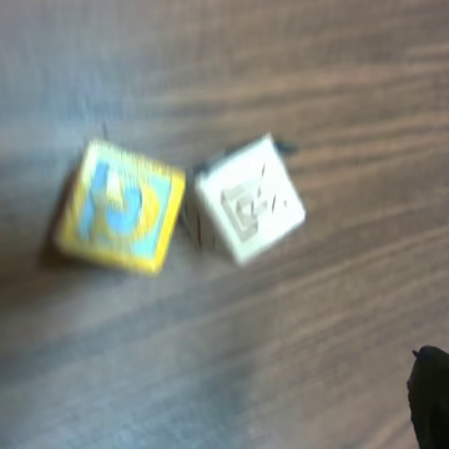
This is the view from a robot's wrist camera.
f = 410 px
Can you estimate how wide the block at 125,195 actually is? Give it in cm.
3.0 cm
In this picture, how far from the camera is the block at 125,195? Give it in cm.
11.2 cm
